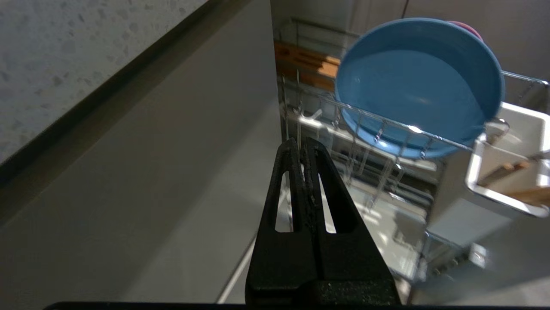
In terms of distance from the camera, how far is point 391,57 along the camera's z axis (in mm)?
398

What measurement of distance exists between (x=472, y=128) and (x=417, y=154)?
7.7 cm

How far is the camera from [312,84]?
1.552 feet

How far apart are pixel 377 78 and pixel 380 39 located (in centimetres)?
5.8

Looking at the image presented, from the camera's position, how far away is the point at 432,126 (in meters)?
0.414

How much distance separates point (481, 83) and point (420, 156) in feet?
0.402

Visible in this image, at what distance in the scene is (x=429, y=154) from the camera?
41.4cm

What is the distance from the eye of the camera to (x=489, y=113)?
1.184 feet

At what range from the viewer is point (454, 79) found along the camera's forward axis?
0.378 metres

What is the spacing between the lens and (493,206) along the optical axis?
354mm

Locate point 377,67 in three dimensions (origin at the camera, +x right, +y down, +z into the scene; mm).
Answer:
(152, -136, 414)

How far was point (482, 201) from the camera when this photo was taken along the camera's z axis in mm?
357

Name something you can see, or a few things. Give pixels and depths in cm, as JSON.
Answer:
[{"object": "plate", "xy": [417, 86], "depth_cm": 40.6}]

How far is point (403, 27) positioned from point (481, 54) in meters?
0.099

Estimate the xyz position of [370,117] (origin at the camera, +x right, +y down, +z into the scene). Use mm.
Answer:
(144, -63, 425)
